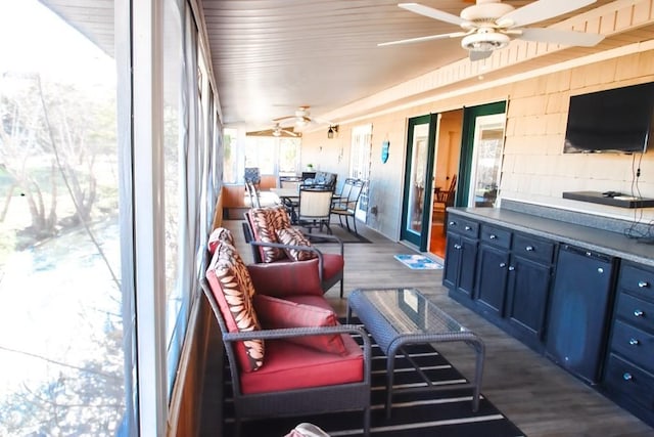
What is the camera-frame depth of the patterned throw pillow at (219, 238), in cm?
294.3
